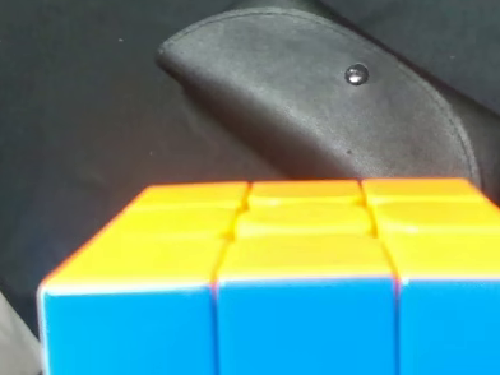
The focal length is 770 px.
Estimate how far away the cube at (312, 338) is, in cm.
8.4
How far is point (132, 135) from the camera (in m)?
0.402
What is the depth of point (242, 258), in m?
0.090
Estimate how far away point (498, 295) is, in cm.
8.2
